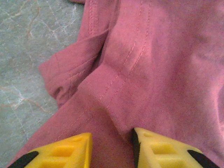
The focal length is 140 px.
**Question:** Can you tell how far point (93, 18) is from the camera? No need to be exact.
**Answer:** I'd say 12 centimetres.

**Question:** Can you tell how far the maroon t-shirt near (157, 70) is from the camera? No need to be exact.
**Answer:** I'd say 12 centimetres.

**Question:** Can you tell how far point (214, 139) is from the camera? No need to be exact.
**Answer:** I'd say 11 centimetres.

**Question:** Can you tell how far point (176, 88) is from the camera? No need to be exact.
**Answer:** I'd say 12 centimetres.

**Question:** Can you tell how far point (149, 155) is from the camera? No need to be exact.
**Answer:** I'd say 6 centimetres.

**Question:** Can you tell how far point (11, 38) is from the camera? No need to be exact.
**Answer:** I'd say 11 centimetres.

